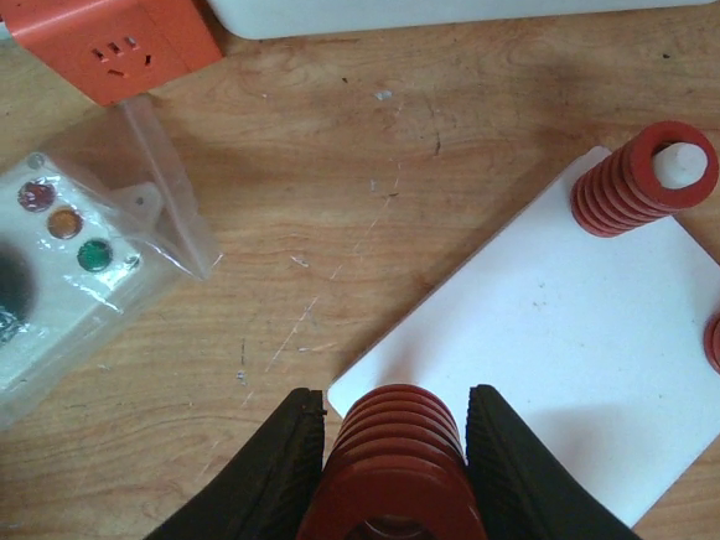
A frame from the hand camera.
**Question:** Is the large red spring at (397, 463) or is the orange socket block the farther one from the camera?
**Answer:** the orange socket block

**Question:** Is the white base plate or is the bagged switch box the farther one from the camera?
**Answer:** the white base plate

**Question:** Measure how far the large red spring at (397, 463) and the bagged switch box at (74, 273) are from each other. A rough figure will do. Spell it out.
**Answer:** fifteen centimetres

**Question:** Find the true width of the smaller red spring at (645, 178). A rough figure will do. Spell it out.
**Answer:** three centimetres

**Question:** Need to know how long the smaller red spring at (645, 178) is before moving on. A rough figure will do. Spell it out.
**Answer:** six centimetres

